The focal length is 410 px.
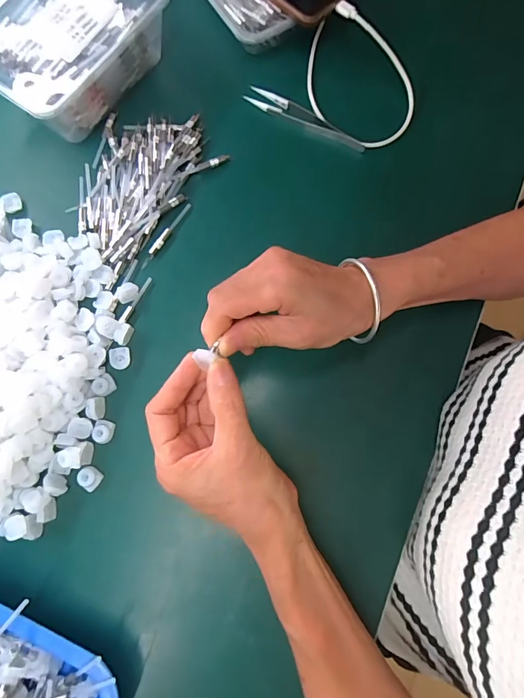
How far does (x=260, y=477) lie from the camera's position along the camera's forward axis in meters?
0.24

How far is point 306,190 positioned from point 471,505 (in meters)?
0.31

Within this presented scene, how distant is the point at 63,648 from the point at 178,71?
51.7cm

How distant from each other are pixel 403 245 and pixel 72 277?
318 mm

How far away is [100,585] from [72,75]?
0.43 meters

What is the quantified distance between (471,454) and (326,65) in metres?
0.40

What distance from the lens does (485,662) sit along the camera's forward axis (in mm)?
216

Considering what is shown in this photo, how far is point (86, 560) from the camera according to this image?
32.0cm

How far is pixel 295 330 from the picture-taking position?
0.886ft

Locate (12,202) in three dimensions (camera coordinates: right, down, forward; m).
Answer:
(-0.236, -0.138, 0.376)

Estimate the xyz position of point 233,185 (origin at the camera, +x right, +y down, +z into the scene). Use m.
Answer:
(-0.029, -0.159, 0.400)

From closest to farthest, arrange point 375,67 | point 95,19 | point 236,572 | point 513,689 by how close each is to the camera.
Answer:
1. point 513,689
2. point 236,572
3. point 95,19
4. point 375,67

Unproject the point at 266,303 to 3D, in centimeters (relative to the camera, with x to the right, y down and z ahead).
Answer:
(0.2, -2.8, 25.1)

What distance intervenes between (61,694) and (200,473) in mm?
195

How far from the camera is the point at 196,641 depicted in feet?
1.04

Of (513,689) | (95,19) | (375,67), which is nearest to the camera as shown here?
(513,689)

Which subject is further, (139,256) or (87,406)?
(139,256)

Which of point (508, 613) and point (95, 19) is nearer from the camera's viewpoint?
point (508, 613)

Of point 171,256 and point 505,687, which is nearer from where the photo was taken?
point 505,687

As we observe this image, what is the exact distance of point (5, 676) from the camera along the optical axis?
26.8cm

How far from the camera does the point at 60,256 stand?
35.7cm

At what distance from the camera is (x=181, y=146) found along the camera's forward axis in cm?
38.4

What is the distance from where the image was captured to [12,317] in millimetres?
324
